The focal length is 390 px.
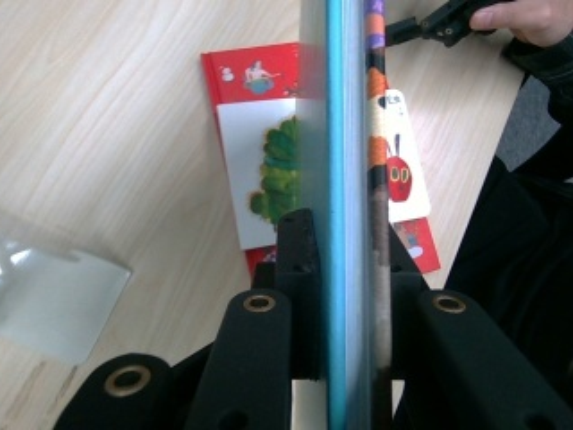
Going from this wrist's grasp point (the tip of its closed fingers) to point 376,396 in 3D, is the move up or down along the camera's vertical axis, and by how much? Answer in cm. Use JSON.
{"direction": "down", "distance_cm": 2.3}

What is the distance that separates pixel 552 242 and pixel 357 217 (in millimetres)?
512

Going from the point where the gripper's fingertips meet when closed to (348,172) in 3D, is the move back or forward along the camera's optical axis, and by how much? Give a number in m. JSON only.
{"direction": "back", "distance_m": 0.042}

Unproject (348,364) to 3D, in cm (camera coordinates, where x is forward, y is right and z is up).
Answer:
(6.6, 1.1, -2.5)

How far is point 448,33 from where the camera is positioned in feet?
1.11

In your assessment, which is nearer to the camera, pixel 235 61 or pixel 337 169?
pixel 337 169

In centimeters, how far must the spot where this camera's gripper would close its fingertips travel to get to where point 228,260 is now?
24.2

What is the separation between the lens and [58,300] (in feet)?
1.04

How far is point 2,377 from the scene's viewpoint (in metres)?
0.30

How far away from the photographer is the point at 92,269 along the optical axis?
0.33m

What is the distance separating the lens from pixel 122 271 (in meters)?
0.33

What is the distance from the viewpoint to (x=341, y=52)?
0.07 metres

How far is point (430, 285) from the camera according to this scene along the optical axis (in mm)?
367

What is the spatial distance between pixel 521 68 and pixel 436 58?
0.342 ft

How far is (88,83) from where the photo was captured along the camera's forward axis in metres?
0.35

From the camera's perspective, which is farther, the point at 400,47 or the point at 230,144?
the point at 400,47

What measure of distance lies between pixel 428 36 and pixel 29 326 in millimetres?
419

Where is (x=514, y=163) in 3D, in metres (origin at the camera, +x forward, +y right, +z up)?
(1.199, 0.718, 0.161)

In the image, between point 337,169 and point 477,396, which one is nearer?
point 477,396

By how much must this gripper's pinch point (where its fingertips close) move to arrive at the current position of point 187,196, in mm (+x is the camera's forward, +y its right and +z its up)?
(235, -100, 24)

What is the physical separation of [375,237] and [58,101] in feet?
1.20

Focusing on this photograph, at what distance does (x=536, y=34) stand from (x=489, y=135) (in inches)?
3.94

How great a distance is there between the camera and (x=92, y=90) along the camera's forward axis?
0.35m

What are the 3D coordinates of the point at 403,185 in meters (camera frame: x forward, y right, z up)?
(0.360, 0.109, 0.028)

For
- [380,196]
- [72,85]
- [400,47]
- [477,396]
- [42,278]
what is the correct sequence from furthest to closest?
[400,47] → [72,85] → [42,278] → [380,196] → [477,396]

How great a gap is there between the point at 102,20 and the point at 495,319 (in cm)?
52.3

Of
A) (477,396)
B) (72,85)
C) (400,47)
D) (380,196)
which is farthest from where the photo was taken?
(400,47)
